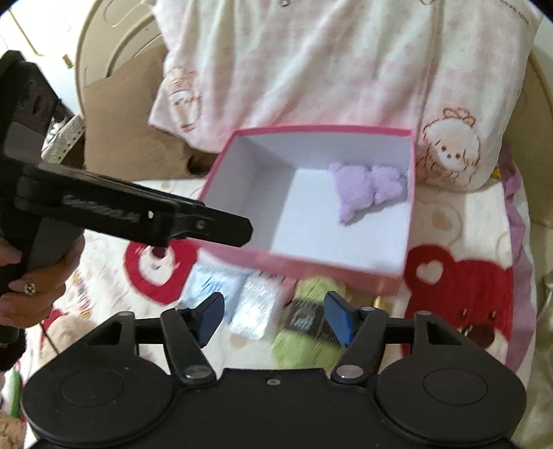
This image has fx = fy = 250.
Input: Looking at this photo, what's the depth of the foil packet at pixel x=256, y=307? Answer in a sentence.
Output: That's 13.7 in.
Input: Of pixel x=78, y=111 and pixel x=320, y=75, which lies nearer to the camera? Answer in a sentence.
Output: Pixel x=320, y=75 is closer to the camera.
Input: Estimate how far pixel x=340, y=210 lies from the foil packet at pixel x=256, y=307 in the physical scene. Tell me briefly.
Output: Approximately 7.4 in.
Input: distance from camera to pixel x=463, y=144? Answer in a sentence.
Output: That's 10.4 in.
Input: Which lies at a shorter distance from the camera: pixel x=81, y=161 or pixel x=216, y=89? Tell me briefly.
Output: Pixel x=216, y=89, I think.
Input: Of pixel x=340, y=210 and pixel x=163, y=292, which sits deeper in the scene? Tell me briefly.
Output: Pixel x=163, y=292, I'd say.
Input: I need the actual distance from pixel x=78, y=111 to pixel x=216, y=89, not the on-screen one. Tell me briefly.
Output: About 52.7 in.
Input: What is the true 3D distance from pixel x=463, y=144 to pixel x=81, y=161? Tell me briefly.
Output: About 69.4 in.
